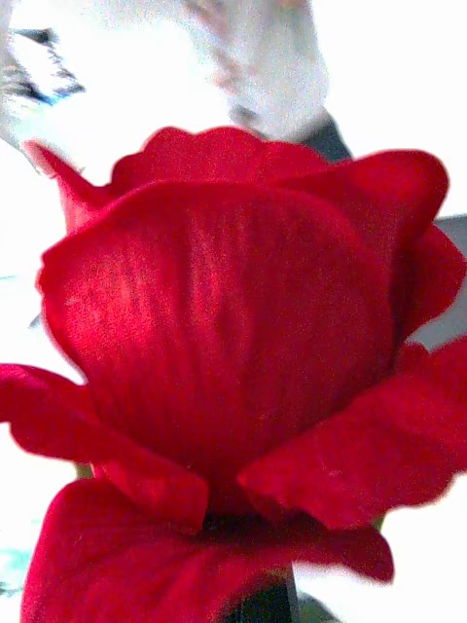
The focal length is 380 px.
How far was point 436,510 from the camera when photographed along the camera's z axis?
14.55 inches

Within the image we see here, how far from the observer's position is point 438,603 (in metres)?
0.320

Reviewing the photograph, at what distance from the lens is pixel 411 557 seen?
349mm

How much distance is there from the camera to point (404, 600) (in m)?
0.329
